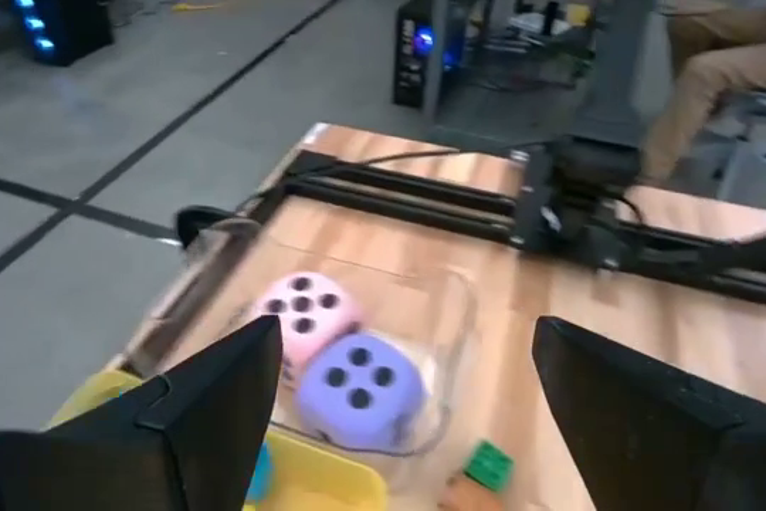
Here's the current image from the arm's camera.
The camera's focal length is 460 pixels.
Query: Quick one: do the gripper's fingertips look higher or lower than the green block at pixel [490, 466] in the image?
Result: higher
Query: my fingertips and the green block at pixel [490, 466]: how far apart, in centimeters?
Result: 30.6
